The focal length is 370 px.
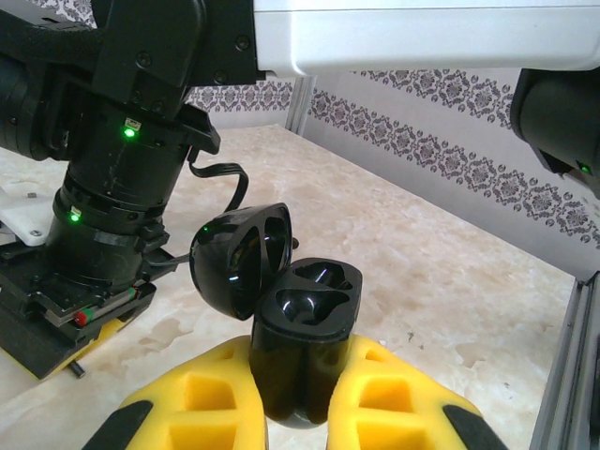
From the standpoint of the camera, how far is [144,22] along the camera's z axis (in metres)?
0.14

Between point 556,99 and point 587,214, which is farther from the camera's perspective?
point 587,214

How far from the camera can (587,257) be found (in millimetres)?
651

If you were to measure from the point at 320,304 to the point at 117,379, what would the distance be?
254 mm

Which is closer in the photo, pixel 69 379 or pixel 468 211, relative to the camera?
pixel 69 379

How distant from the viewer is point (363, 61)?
171 millimetres

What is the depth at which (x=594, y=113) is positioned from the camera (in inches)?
7.81

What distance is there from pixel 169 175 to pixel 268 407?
0.16m

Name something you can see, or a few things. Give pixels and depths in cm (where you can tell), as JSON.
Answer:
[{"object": "table", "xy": [441, 281], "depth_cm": 49.8}, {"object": "black case", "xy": [305, 318]}]

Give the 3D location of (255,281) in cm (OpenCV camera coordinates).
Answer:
(-0.8, 1.2, 8.1)

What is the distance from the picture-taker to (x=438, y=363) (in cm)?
36.7

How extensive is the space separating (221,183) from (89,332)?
0.40 metres

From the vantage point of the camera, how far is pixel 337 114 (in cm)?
91.6

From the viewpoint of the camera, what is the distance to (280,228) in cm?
9.9

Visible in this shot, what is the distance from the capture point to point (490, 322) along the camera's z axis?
0.45 m

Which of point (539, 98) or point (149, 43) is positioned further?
point (539, 98)

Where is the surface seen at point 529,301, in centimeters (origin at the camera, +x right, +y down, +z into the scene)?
(32.7, 10.2, 50.7)

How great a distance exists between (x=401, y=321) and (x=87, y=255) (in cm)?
32.4
